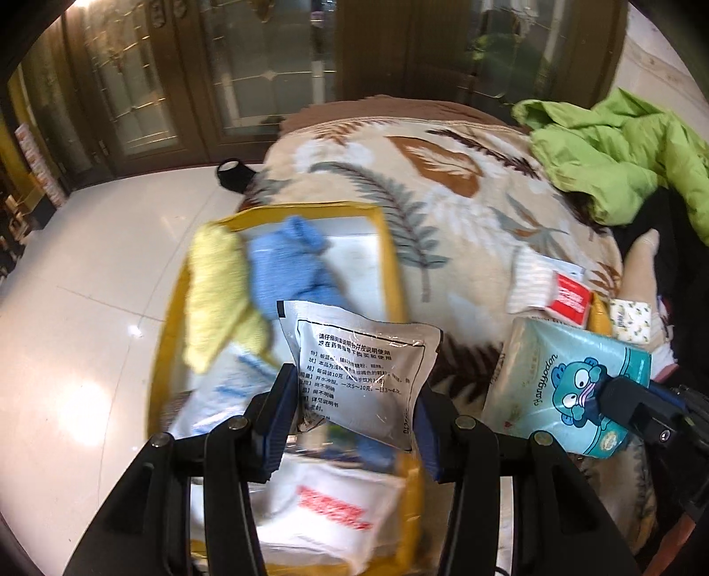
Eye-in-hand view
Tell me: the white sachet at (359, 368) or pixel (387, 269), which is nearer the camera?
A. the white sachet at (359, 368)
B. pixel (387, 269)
A. the white sachet at (359, 368)
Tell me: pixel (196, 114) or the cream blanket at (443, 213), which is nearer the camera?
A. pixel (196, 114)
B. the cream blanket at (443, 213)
B. the cream blanket at (443, 213)
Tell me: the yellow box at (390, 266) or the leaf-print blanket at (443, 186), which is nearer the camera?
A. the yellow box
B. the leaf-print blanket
A. the yellow box
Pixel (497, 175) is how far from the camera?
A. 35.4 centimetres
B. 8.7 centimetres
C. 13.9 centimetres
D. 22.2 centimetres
A. 35.4 centimetres
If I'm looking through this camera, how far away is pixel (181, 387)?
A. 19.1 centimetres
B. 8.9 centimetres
A. 19.1 centimetres
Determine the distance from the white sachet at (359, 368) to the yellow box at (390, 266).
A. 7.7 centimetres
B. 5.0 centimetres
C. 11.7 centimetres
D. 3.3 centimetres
C. 11.7 centimetres
